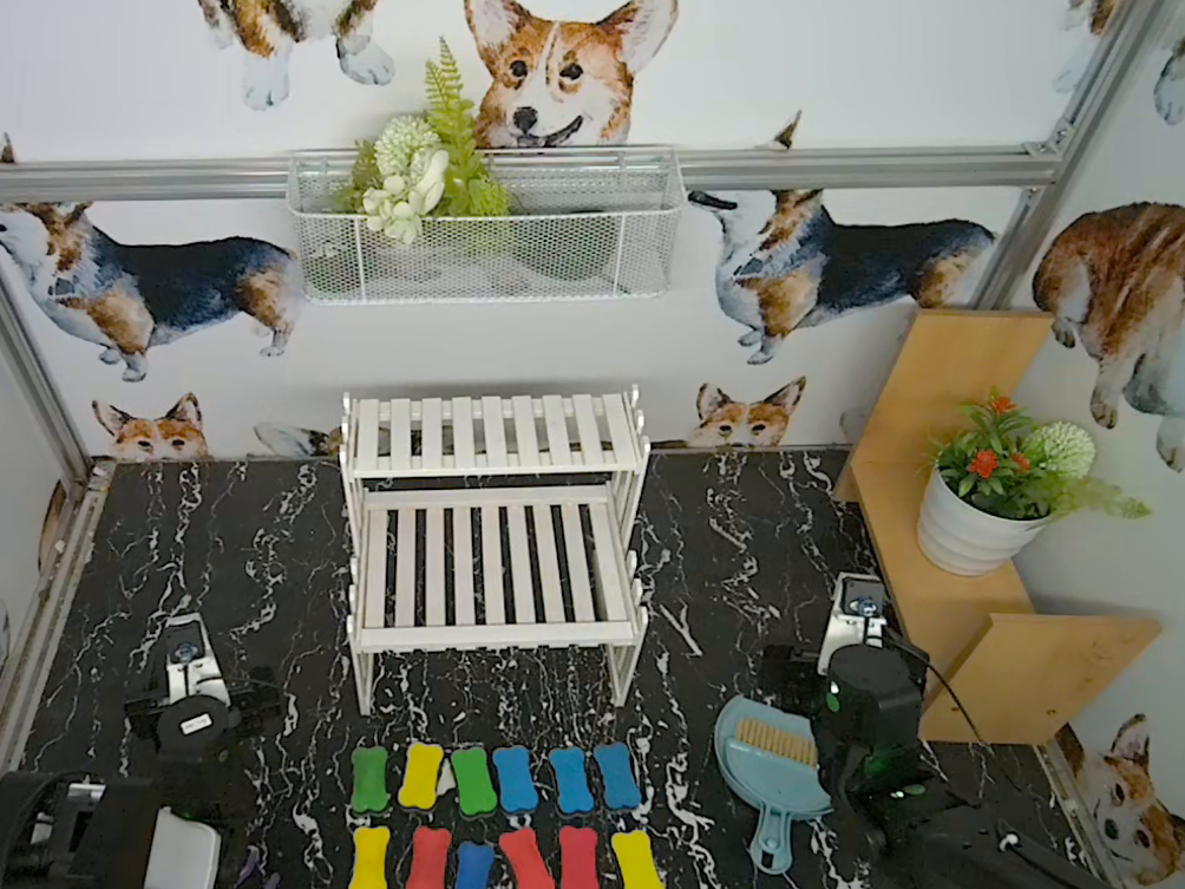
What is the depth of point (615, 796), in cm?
90.5
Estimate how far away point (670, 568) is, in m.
1.121
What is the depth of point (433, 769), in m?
0.931
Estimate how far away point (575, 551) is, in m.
0.973
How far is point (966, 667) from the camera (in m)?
0.849
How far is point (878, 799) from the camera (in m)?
0.660
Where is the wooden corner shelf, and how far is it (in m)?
(986, 668), 0.852 m
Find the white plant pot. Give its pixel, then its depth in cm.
(963, 537), 96.3 cm
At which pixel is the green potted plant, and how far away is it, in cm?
(994, 456), 91.3 cm
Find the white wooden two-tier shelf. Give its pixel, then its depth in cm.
(504, 524), 99.7 cm
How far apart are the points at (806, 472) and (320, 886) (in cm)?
84.0
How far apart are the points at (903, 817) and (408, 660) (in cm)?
55.7
